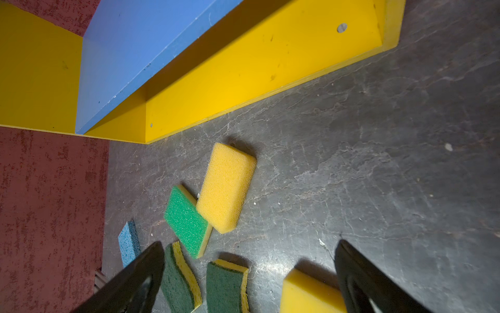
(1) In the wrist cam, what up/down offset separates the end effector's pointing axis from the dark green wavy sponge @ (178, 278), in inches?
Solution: 9.1 inches down
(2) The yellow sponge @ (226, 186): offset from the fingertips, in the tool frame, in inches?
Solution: 1.2 inches left, then 2.6 inches down, then 5.7 inches forward
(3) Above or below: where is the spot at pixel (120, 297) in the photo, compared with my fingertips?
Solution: below
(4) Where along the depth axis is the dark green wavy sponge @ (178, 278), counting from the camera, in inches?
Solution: 12.1 inches
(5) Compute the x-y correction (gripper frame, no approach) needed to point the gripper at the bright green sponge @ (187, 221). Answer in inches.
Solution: 4.2 inches left, then 5.9 inches down
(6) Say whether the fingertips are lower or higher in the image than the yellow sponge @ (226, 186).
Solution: lower
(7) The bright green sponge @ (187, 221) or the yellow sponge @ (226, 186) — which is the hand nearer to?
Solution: the yellow sponge
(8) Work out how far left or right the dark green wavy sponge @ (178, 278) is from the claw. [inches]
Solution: 4.8 inches left
